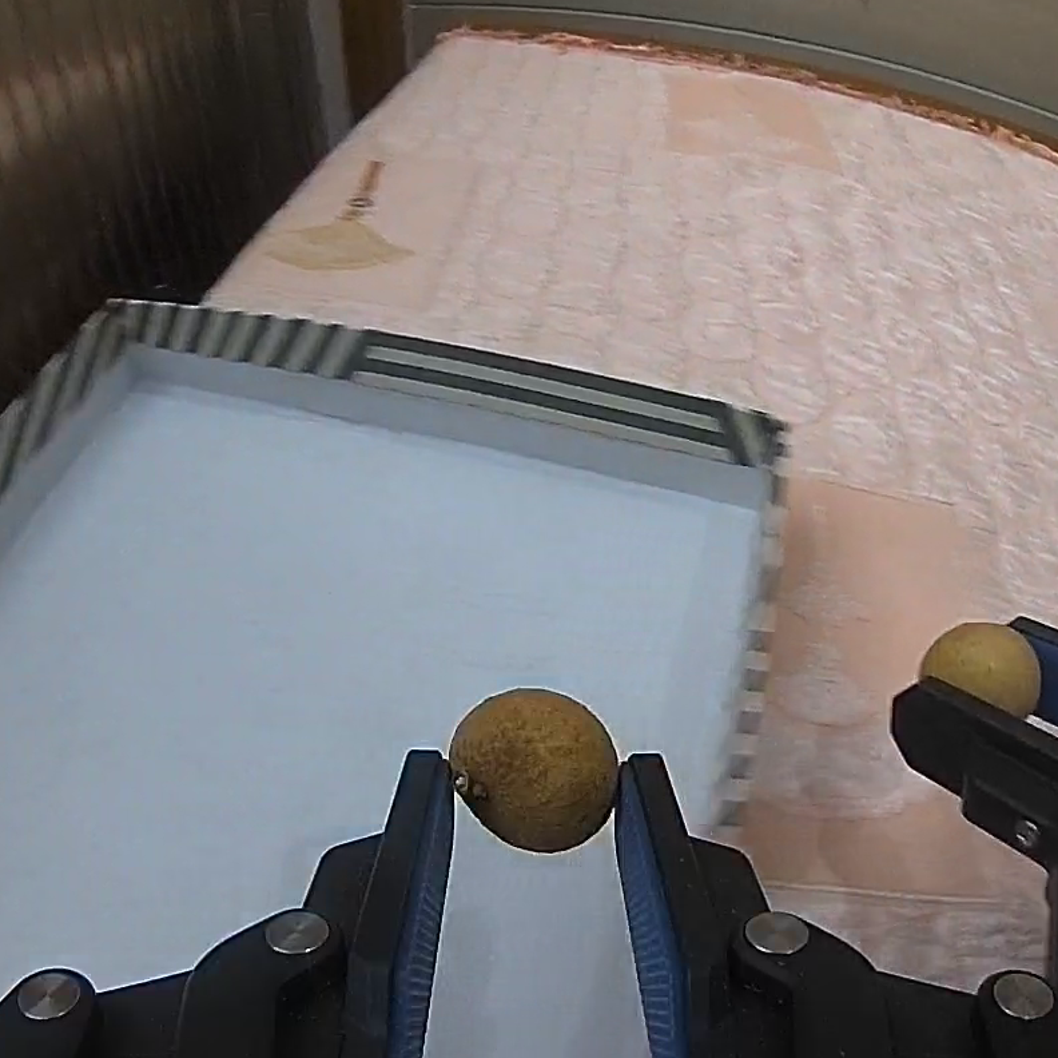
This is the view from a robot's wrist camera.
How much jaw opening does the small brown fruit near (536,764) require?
2 cm.
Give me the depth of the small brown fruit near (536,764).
11 cm.
